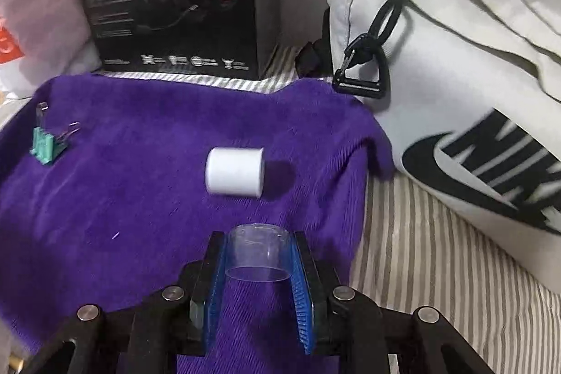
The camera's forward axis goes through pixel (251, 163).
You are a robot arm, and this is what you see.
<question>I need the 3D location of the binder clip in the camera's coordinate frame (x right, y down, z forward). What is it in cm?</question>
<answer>(-19.0, -1.7, 20.2)</answer>
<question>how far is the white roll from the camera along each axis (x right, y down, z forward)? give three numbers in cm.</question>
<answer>(-1.3, 0.2, 16.2)</answer>
